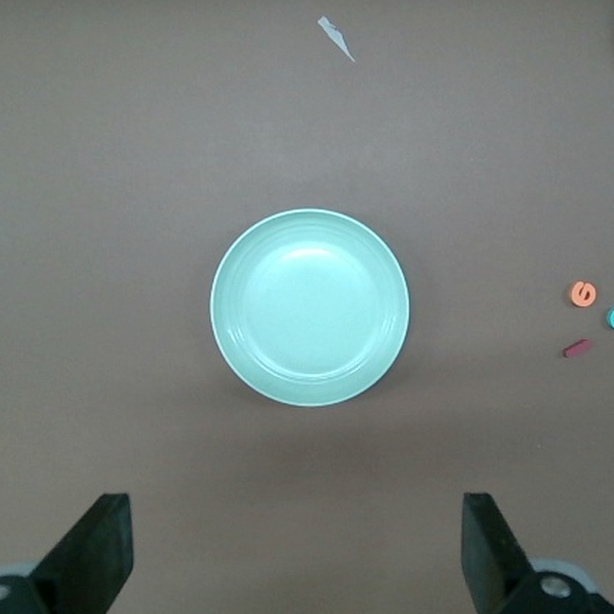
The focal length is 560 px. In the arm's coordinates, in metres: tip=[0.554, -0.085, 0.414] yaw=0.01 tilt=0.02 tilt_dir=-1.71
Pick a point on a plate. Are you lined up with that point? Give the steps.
Plate: at (308, 293)
Spot straight below the gripper: (325, 310)
Offset right in the image ≈ -0.018 m
Offset up in the image ≈ 0.018 m
Image right, in the arm's axes = (cos(yaw), sin(yaw)) = (cos(0.01), sin(0.01)) = (1.000, 0.010)
Image up, in the arm's axes = (-sin(yaw), cos(yaw)) = (-0.010, 1.000)
Move = offset right * image right + offset up * image up = -0.018 * (1.000, 0.010) + 0.018 * (-0.010, 1.000) = (-0.018, 0.018) m
New position = tip + move = (0.554, -0.085) + (-0.018, 0.018) = (0.536, -0.067) m
Length of the move = sqrt((-0.018)^2 + 0.018^2) = 0.025 m
Lined up (within 0.02 m)? 0.025 >= 0.02, so no
